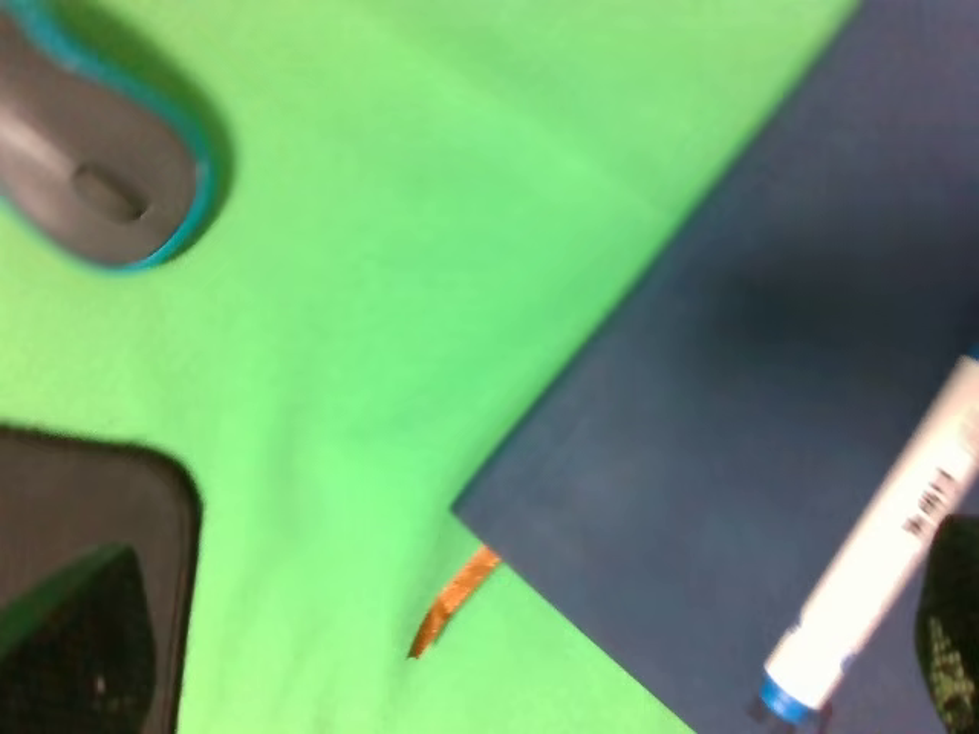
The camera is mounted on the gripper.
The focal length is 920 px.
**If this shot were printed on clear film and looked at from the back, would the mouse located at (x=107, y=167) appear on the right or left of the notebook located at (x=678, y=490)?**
right

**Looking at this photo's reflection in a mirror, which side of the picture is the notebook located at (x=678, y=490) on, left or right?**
left

